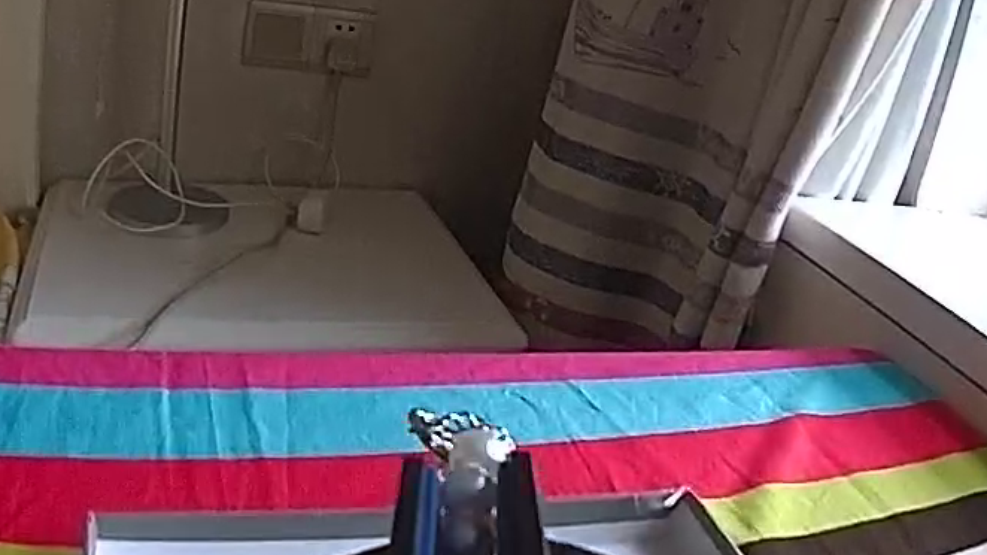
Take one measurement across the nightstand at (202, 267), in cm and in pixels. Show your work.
Actual span ≈ 51.4 cm
Edge pixels: (25, 264), (477, 272)
Span in the image = √((477 − 25)² + (272 − 264)²) = 452 px
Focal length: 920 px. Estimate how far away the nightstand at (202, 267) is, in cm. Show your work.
Depth = focal length × actual span ÷ span in the image = 920 × 51.4 ÷ 452 = 104.6 cm
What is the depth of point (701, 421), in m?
0.579
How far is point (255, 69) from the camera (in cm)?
116.0
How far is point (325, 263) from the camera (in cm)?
103.4
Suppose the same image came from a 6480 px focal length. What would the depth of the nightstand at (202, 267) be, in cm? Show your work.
Depth = focal length × actual span ÷ span in the image = 6480 × 51.4 ÷ 452 = 736.9 cm
